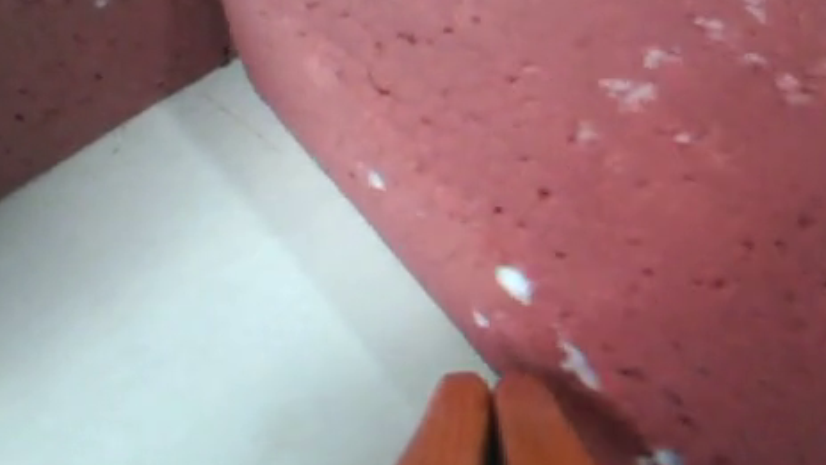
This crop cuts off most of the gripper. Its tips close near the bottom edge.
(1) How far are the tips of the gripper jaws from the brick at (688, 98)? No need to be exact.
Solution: 5 centimeters
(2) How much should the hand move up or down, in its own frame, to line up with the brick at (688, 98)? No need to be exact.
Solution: 4 centimeters up
